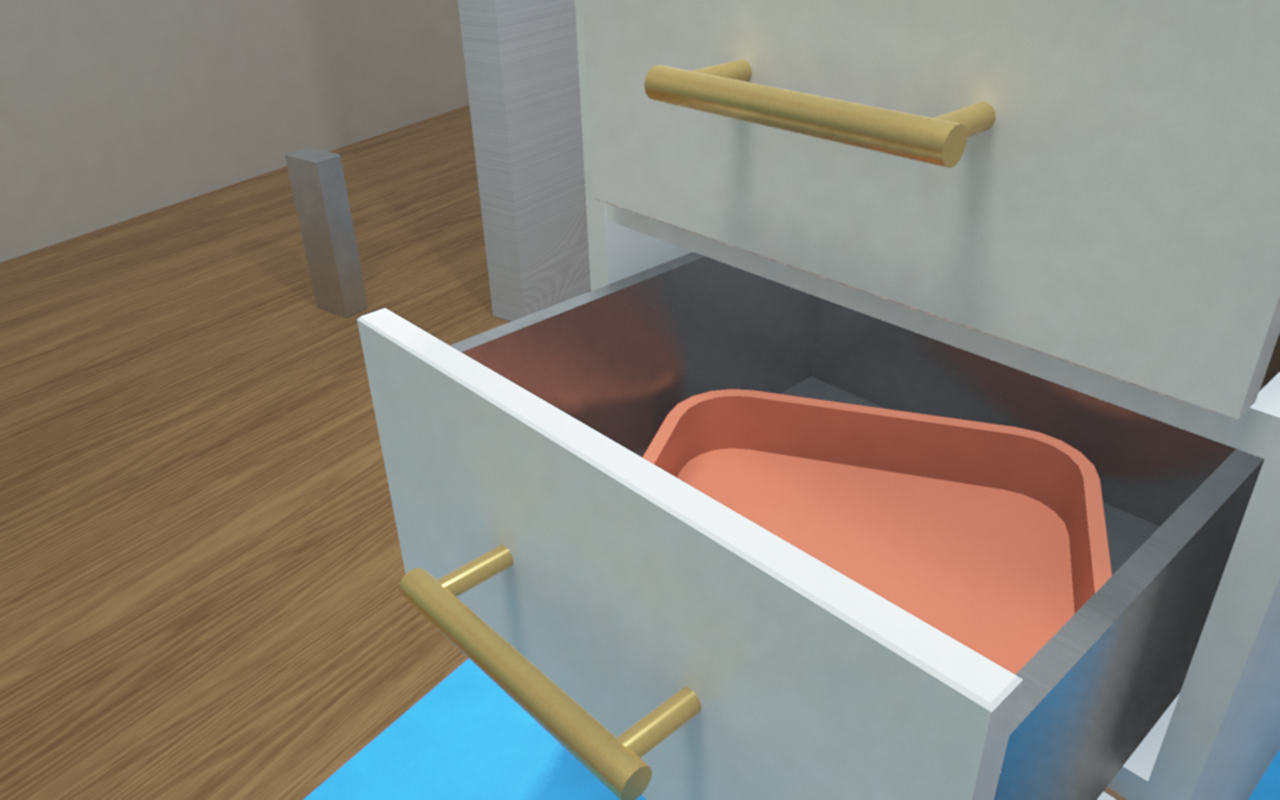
| nearest pick (the point at 1230,405, the point at 470,382) | point at 1230,405 |
| depth of the point at 206,211 (centimeters) | 327.8 |
| estimated 3D distance, the point at 1230,405 to the point at 1266,169 (centimeters) | 5.9 |
